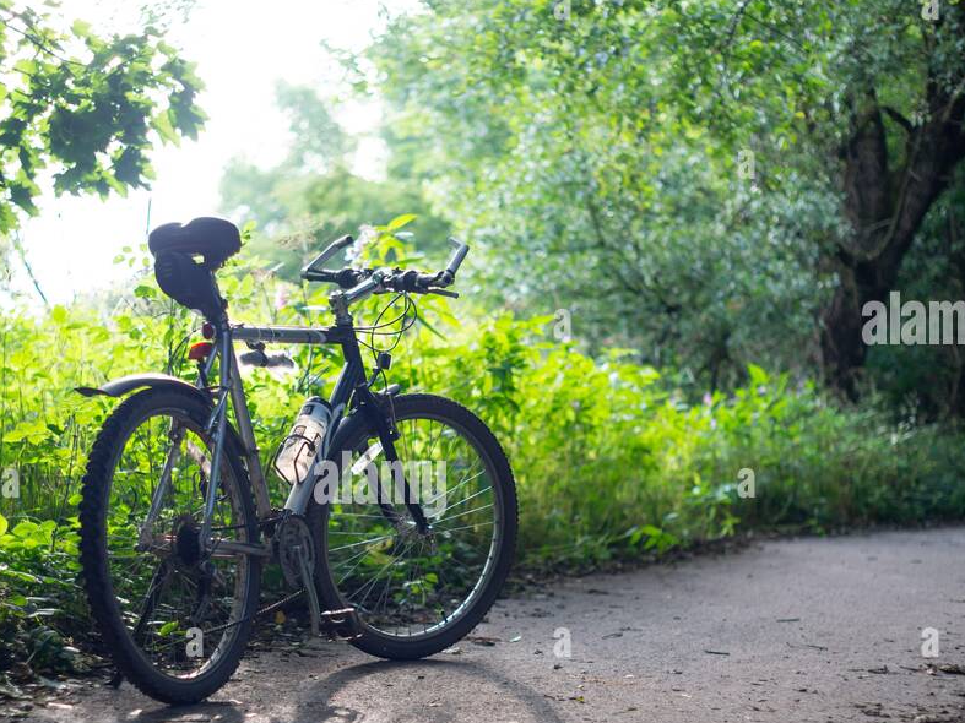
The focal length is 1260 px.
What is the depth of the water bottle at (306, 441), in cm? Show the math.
Edges: (324, 400), (284, 480)
True span ≈ 37.5 cm
Span in pixels = √((324 − 284)² + (480 − 400)²) = 89 px
Depth = focal length × true span / span in pixels = 1260 × 37.5 / 89 = 530.9 cm
